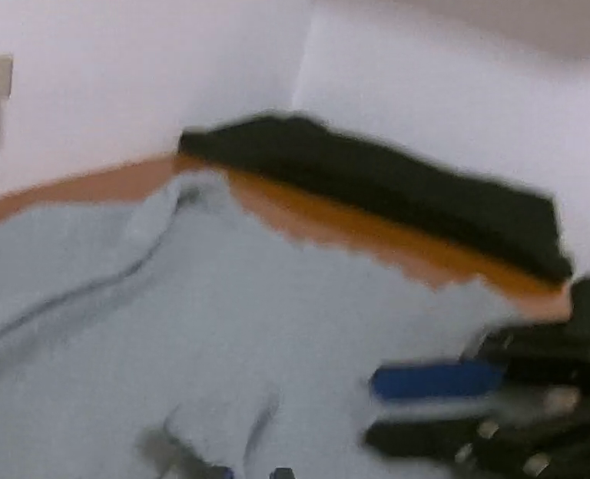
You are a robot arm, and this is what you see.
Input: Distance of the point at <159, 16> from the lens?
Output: Looks like 0.510 m.
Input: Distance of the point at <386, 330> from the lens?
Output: Looks like 0.311 m.
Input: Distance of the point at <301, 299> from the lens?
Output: Looks like 0.323 m.
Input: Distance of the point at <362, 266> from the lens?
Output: Looks like 0.387 m.
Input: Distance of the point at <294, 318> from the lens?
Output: Looks like 0.301 m.
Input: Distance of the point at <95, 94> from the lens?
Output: Looks like 0.467 m.
